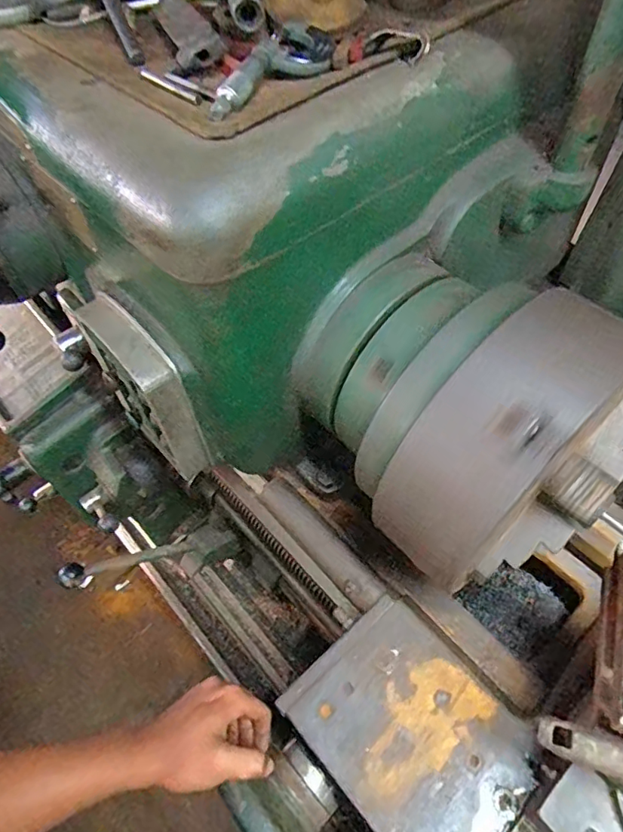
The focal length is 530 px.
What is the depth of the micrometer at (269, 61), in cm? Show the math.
Endpoints: (211, 103), (335, 47)
Physical size ≈ 9.8 cm
Apparent size = √((335 - 211)² + (103 - 47)²) = 136 px
Depth = focal length × physical size / apparent size = 530 × 9.8 / 136 = 38.2 cm
